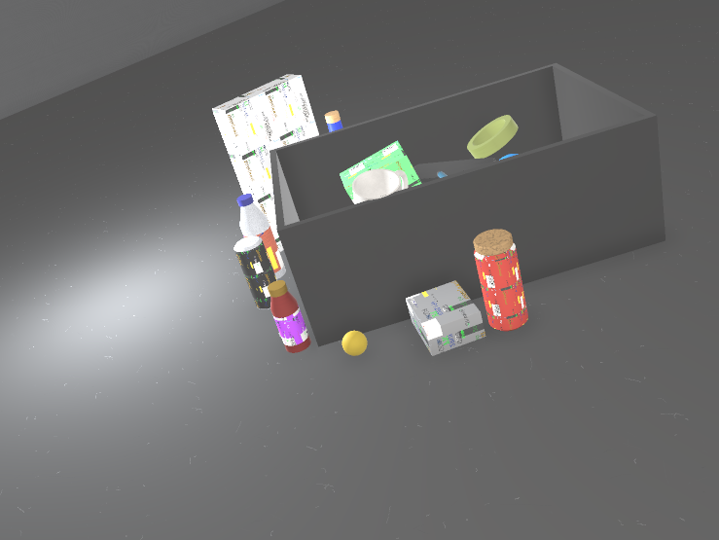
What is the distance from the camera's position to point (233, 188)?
1.970 metres

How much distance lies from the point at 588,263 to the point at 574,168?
6.78 inches

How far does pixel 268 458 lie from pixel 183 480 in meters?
0.122

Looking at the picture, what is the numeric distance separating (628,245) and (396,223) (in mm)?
394

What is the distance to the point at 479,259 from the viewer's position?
104.4 centimetres

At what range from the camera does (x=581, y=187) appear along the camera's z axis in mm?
1129

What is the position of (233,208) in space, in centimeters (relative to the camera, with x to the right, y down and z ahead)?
(-32.2, -15.6, 183.8)

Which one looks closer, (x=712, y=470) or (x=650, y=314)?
(x=712, y=470)

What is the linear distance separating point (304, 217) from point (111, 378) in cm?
49.7

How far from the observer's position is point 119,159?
2.544m

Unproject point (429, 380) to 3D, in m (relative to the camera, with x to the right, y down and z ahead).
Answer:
(0.101, 0.160, 1.044)

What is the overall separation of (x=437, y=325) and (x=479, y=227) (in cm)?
17.7

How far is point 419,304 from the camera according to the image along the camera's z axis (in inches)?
44.72

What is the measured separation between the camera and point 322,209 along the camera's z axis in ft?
4.932

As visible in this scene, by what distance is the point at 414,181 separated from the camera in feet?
4.350

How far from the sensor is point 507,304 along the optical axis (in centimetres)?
106.5

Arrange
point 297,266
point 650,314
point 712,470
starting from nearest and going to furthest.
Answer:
point 712,470 < point 650,314 < point 297,266

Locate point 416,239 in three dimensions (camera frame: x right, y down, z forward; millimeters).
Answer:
(90, -47, 1130)

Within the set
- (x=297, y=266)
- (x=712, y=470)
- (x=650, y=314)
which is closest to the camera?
(x=712, y=470)

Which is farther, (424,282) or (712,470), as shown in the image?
(424,282)

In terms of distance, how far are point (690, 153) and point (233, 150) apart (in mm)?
911

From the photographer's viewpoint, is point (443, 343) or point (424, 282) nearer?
point (443, 343)

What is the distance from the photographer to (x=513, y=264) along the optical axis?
1.041m
